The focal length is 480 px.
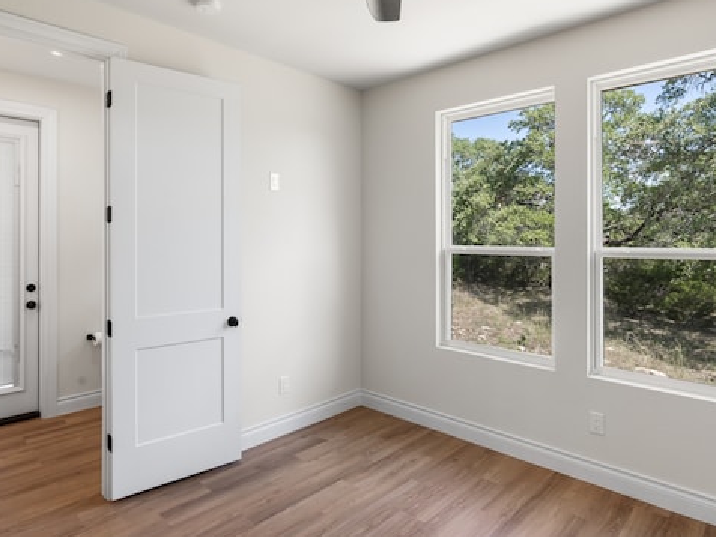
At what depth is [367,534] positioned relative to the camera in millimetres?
2283

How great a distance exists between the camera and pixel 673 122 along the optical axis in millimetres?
2539

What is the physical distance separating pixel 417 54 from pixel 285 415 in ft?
8.69

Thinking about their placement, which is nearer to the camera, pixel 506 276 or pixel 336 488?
pixel 336 488

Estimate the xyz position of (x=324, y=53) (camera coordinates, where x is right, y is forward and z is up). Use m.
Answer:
(-0.23, 3.09, 1.42)

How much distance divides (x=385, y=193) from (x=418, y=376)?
1.43 m

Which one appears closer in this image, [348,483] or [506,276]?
[348,483]

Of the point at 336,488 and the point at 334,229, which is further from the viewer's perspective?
the point at 334,229

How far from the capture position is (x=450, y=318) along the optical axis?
3.53m

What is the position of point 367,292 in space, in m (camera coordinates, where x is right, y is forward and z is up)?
(0.08, 3.95, -0.19)

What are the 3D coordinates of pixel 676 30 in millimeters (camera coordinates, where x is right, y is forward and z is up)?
(1594, 2399, 1196)

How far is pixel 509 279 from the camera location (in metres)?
3.22

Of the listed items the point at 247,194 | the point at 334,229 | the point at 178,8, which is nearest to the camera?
the point at 178,8

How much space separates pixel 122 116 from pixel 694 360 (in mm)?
3219

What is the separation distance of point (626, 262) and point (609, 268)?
0.09 meters

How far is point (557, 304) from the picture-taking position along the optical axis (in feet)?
9.57

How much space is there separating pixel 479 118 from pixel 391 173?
0.76m

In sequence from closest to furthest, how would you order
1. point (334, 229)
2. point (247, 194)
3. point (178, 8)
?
point (178, 8) → point (247, 194) → point (334, 229)

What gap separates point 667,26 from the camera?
2.42m

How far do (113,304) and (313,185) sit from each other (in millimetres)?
1660

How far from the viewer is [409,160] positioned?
3.59 meters

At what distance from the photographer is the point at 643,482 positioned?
8.48 feet

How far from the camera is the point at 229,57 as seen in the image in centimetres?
298
